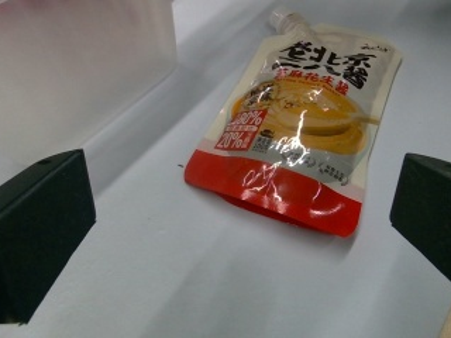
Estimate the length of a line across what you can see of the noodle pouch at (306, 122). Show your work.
Physical size ≈ 8.8 cm
Opposite edges: (230, 98), (372, 143)
Size in pixels = √((372 - 230)² + (143 - 98)²) = 149 px
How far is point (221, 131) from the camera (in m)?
0.181
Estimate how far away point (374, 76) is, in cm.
18.8
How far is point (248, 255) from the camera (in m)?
0.147
